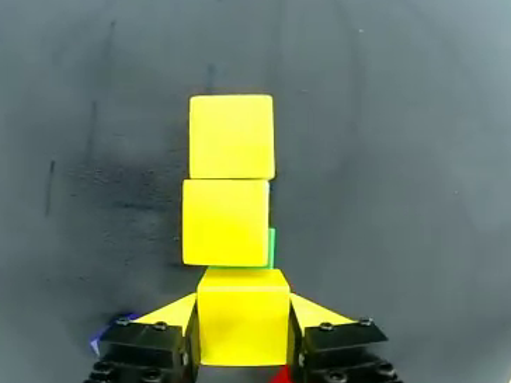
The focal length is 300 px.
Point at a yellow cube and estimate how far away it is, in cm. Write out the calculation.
Position in the image: (230, 126)
Edge pixels: (190, 137), (273, 137)
Size in pixels = 273 − 190 = 83 px
Actual size ≈ 3.0 cm
Distance from the camera = focal length × actual size ÷ size in pixels = 300 × 3.0 ÷ 83 = 10.8 cm
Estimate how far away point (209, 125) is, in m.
0.11
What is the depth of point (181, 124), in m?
0.20
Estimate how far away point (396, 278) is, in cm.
19.1
